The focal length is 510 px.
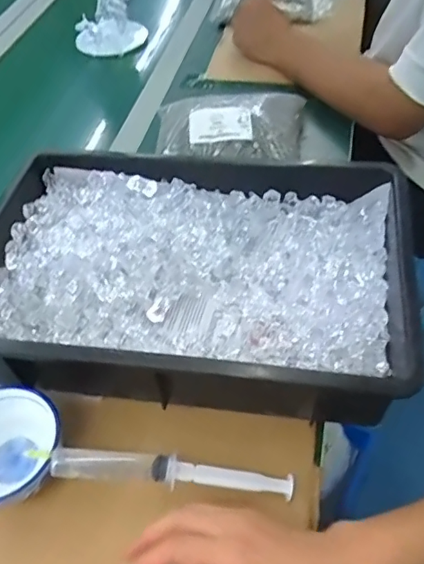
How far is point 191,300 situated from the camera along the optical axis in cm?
54.2

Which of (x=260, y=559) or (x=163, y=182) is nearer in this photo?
(x=260, y=559)

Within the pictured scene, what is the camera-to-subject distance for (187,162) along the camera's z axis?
585 mm

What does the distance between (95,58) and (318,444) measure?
887 mm

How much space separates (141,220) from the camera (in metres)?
0.561

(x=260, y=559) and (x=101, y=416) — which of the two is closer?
(x=260, y=559)

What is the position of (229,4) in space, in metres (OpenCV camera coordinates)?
(0.038, -0.584, 1.109)

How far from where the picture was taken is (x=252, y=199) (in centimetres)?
56.7

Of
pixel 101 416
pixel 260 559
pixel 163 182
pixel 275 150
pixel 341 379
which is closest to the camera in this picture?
pixel 260 559

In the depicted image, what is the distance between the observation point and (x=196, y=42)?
1061mm

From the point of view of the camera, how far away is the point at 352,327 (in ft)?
1.470

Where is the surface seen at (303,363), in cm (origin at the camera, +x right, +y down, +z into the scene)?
(8.1, 7.3, 44.2)

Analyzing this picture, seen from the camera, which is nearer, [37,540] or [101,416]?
[37,540]

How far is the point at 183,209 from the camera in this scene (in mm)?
566

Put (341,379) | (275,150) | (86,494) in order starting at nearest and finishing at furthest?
(341,379) < (86,494) < (275,150)

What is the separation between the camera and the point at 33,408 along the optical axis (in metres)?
0.459

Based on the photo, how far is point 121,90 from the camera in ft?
3.580

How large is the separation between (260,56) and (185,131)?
32.4 centimetres

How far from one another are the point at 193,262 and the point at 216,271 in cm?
2.6

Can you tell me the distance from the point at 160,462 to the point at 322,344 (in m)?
0.172

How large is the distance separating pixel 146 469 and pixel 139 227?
0.872 ft

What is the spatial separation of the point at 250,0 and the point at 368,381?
0.711m

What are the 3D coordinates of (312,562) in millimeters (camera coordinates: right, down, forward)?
(65, 182, 316)
